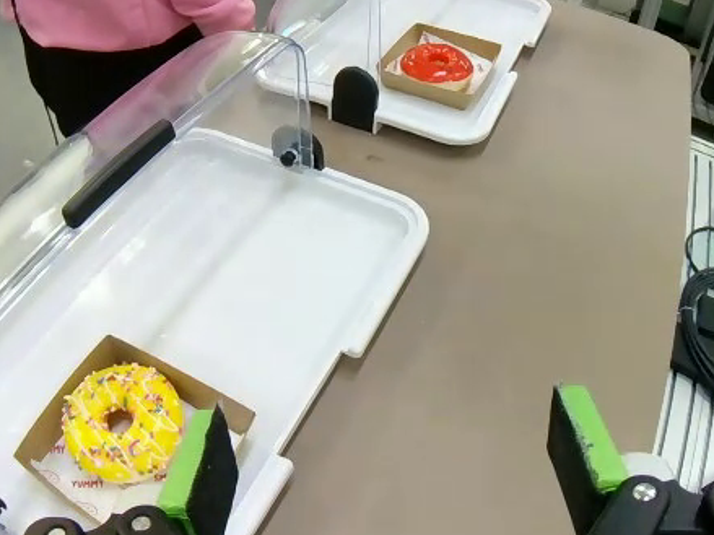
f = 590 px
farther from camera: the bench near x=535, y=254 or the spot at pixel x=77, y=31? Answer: The spot at pixel x=77, y=31 is further away.
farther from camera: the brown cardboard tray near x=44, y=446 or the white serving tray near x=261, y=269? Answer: The white serving tray is further away.
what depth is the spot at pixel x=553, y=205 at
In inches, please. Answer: It's roughly 23.8 inches from the lens.
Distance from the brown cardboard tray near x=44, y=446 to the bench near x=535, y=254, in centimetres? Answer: The distance is about 46.9 centimetres.
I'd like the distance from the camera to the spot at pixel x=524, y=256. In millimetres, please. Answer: Approximately 556 millimetres.
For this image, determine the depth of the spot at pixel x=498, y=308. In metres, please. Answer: Its depth is about 0.516 metres.
